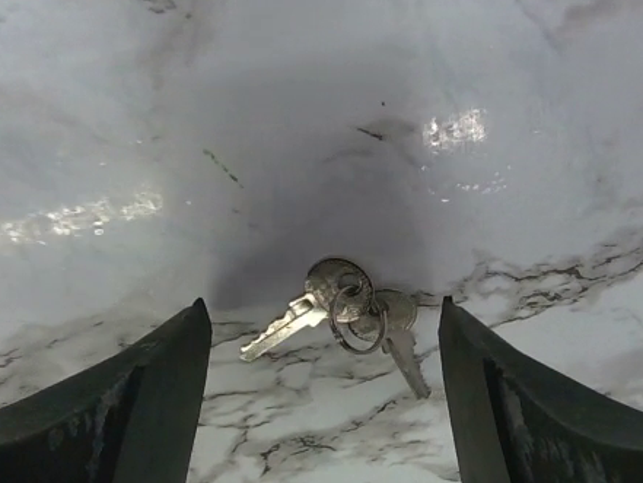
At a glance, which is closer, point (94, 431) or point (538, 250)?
point (94, 431)

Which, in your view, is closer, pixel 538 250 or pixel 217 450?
pixel 538 250

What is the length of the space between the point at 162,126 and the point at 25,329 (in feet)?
0.236

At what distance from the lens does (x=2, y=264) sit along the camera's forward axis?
0.497 feet

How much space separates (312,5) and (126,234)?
73 mm

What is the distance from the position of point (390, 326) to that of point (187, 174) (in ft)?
0.233

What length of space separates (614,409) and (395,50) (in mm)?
89

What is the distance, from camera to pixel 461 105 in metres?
0.137

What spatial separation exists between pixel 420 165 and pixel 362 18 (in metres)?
0.038

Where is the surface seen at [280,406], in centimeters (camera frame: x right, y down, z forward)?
(-1.3, 5.1, 17.8)

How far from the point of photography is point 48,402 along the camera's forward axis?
87 millimetres

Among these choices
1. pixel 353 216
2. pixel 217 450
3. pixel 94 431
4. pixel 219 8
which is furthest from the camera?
pixel 217 450

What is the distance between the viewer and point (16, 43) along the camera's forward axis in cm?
12.7

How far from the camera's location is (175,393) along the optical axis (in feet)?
0.394

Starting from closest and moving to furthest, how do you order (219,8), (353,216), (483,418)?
1. (483,418)
2. (219,8)
3. (353,216)

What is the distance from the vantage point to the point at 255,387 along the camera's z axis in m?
0.174

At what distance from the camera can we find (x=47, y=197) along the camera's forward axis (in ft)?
0.471

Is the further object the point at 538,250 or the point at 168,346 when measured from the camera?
the point at 538,250

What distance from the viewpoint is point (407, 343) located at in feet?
0.556

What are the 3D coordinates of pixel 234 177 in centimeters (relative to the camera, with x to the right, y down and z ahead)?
(-2.2, -1.6, 14.3)

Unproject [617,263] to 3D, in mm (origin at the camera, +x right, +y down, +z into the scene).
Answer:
(85, 6, 160)

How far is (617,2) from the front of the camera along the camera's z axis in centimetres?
12.8

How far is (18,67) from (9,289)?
0.195 ft
